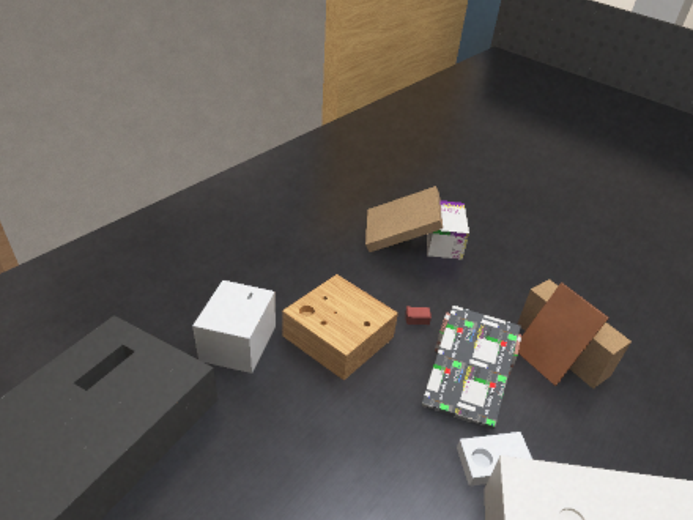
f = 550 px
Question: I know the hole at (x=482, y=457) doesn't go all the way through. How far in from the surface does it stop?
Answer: Roughly 1.0 cm.

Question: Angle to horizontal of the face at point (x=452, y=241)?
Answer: Roughly 90 deg.

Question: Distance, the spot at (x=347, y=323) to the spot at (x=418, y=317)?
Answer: Roughly 10.9 cm.

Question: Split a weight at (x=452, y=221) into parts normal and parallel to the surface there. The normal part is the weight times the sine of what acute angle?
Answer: Roughly 90 deg.

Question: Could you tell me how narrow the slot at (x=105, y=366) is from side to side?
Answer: Roughly 1.8 cm.

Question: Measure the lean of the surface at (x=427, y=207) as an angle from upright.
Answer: Roughly 61 deg.

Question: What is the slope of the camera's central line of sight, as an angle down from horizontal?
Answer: Roughly 39 deg.

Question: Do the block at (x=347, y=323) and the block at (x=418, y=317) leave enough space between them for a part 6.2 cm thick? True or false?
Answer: False.

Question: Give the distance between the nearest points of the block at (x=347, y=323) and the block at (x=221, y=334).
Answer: Roughly 1.4 cm.

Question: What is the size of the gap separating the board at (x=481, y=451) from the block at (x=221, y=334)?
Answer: Roughly 24.8 cm.

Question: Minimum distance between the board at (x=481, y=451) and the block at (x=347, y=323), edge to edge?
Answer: Roughly 15.1 cm.

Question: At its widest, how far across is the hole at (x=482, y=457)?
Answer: Roughly 2.3 cm.

